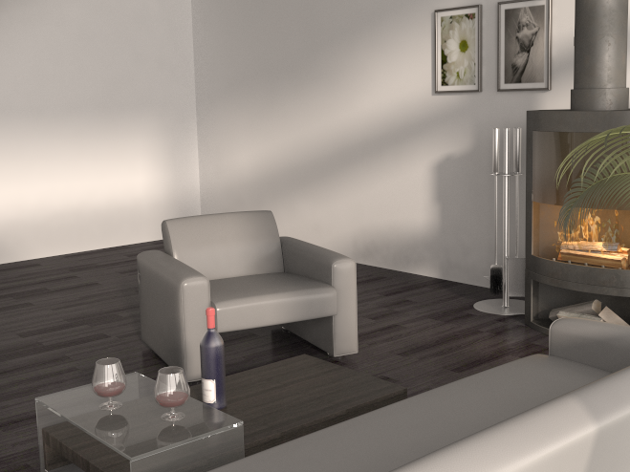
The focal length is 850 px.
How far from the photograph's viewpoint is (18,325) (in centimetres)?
523

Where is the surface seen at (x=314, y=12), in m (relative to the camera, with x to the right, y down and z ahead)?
(-0.01, -1.83, 6.89)

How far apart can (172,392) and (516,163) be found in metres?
3.15

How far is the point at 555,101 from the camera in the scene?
210 inches

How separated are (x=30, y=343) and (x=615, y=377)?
3721 millimetres

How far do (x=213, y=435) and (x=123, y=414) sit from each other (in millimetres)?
348

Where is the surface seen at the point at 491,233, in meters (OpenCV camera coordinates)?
(1.21, -0.02, 5.84)

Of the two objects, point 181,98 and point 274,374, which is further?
point 181,98

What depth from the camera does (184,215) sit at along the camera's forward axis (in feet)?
27.6

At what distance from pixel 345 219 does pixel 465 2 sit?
2024 mm

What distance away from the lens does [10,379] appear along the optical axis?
13.8ft

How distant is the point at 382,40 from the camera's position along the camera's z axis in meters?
6.36

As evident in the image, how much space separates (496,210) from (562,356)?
2292 mm

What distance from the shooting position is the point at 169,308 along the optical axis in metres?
4.10

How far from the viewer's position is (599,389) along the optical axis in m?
1.86

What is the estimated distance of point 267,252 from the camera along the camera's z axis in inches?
188

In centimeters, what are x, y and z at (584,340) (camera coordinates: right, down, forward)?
(93, 36, 297)

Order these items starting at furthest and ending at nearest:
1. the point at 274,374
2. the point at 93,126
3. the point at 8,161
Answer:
1. the point at 93,126
2. the point at 8,161
3. the point at 274,374

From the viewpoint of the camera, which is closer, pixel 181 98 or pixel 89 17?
pixel 89 17

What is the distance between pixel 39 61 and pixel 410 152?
337 centimetres

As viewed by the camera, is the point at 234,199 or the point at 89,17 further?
the point at 234,199

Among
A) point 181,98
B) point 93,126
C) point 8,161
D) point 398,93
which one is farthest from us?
point 181,98

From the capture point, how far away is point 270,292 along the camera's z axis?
162 inches
